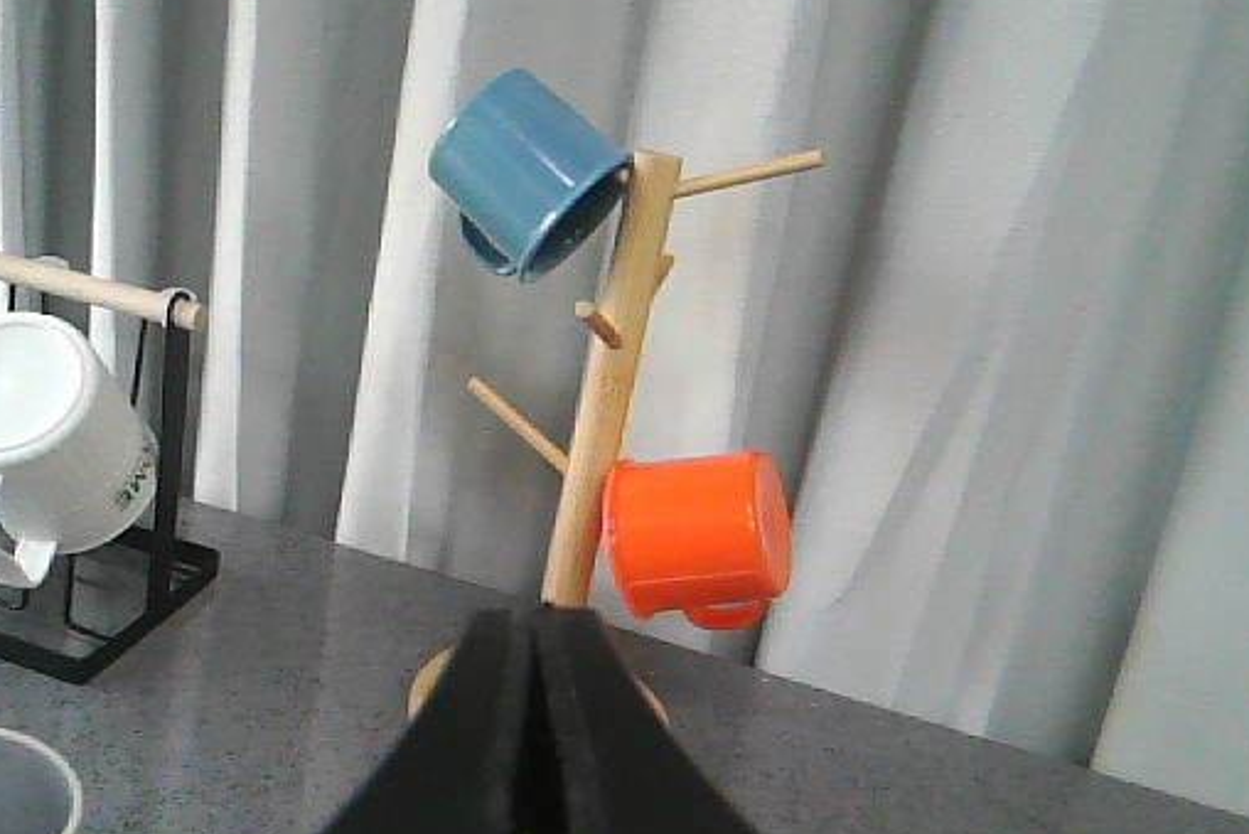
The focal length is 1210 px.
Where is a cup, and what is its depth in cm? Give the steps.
Pixel: (527, 168)
Edge pixels: (453, 121), (586, 235)
Span in pixels = √((586 − 453)² + (235 − 121)²) = 175 px
True span ≈ 7.8 cm
Depth = focal length × true span ÷ span in pixels = 1210 × 7.8 ÷ 175 = 53.9 cm
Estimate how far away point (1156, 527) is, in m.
0.638
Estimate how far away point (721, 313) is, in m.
0.642
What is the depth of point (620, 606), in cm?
73.0
